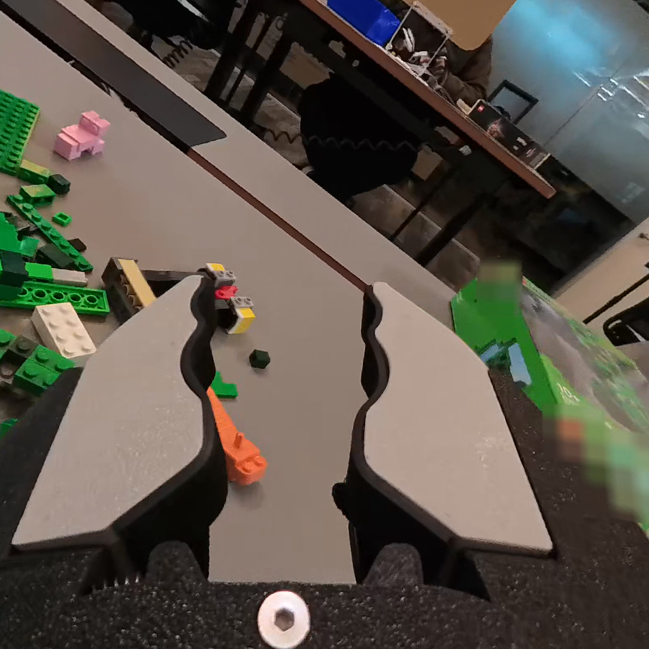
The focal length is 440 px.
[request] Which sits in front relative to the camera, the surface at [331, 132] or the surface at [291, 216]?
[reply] The surface at [291, 216] is closer to the camera.
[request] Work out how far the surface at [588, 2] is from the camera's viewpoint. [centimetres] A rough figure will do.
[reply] It's 303 centimetres away.
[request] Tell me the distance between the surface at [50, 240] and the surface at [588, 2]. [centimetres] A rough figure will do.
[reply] Roughly 397 centimetres in a straight line.
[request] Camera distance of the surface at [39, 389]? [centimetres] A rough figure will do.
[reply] The surface at [39, 389] sits about 16 centimetres away.
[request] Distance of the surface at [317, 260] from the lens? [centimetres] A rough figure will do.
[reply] The depth is 42 centimetres.
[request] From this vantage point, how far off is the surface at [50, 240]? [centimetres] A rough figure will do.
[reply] Its depth is about 23 centimetres.
